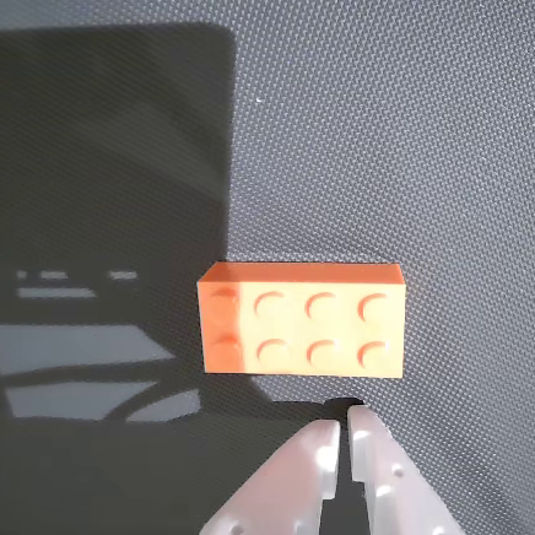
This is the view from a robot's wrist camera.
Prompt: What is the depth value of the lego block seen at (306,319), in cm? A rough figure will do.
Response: Maybe 7 centimeters.

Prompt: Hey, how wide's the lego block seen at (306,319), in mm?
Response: Around 20 millimeters across.

